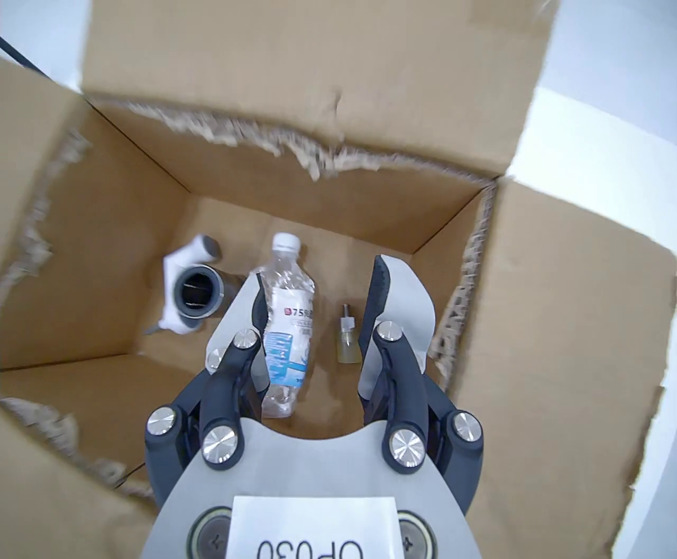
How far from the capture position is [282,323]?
0.786ft

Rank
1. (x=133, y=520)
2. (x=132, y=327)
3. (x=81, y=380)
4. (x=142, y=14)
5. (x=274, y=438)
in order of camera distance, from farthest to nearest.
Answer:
(x=132, y=327)
(x=81, y=380)
(x=142, y=14)
(x=133, y=520)
(x=274, y=438)

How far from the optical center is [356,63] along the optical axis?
5.17 inches

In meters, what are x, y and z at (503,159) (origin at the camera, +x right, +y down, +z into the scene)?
(0.097, -0.062, 0.123)

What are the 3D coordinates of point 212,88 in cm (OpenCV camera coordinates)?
(-6.6, -12.0, 15.4)

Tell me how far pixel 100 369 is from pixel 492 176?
35.8 cm

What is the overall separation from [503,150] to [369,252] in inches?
7.01

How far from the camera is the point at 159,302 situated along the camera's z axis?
0.311 metres

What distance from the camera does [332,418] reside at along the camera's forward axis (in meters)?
0.265

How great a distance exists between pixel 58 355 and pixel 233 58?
28.5cm

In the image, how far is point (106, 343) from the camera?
271 millimetres

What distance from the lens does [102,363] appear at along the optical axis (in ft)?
0.846

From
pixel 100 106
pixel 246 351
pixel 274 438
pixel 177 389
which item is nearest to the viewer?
pixel 274 438

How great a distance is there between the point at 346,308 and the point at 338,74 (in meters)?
0.208

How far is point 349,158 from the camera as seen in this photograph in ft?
0.479

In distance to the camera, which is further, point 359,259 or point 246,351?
point 359,259

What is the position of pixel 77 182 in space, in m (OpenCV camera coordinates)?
(-0.195, -0.078, 0.199)

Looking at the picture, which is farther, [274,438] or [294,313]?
[294,313]

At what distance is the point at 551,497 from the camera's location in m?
0.106

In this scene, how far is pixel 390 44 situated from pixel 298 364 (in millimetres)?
239

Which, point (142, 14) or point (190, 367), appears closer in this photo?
point (142, 14)

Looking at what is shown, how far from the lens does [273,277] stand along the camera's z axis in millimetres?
263

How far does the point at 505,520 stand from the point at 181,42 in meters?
0.323
